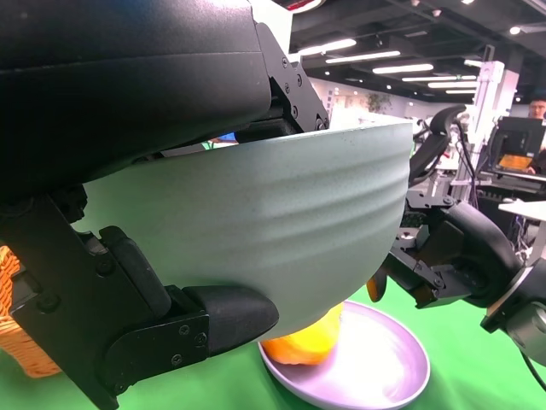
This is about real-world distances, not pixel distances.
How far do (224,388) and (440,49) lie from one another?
6646 millimetres

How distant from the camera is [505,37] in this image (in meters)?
5.05

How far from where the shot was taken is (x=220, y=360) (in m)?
0.38

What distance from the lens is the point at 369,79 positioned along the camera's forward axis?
233.63 inches

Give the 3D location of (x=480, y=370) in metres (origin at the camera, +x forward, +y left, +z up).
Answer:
(0.408, -0.250, -0.204)

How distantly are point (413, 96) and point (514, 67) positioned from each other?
1597 mm

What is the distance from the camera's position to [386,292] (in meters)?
0.57

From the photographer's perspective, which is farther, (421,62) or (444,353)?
(421,62)

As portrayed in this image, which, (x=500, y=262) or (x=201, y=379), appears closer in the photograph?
(x=500, y=262)

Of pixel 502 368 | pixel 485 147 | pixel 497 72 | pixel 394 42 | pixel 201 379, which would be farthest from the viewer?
pixel 394 42

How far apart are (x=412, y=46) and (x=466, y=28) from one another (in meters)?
0.87

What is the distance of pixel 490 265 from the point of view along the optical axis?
296 mm

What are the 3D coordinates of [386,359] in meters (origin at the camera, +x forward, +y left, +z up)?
(0.403, -0.131, -0.186)

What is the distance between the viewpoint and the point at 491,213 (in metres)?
2.85

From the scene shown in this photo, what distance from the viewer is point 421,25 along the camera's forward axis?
17.170 feet

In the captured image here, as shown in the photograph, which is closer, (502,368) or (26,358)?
(26,358)

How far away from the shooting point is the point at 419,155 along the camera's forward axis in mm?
2240

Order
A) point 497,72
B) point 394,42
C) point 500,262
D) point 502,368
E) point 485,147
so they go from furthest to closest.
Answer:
point 394,42 > point 485,147 > point 497,72 > point 502,368 > point 500,262

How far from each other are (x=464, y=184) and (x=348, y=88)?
149.02 inches

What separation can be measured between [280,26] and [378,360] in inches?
101.54

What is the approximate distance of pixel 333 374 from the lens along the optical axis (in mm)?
372

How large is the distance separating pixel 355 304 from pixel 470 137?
261.0 centimetres

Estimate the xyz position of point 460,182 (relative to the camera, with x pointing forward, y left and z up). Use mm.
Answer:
(2609, -1428, 185)
